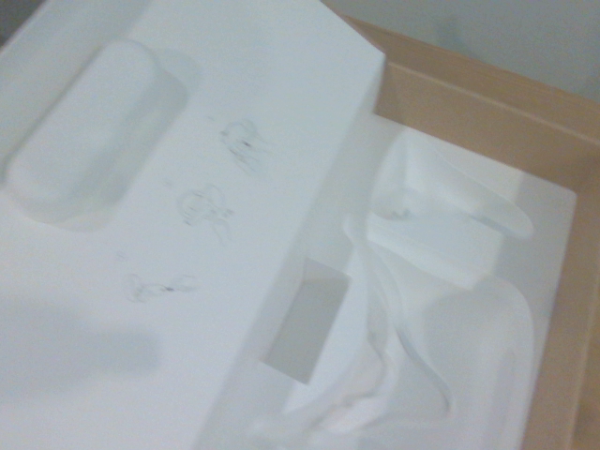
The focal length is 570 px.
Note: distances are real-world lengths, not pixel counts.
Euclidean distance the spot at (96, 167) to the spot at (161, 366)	10.9 cm
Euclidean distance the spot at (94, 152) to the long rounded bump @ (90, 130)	1.2 cm
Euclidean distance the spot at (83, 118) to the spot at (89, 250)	6.9 cm
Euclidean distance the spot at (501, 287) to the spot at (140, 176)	32.8 cm
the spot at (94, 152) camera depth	29.4 cm
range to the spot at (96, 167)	29.4 cm
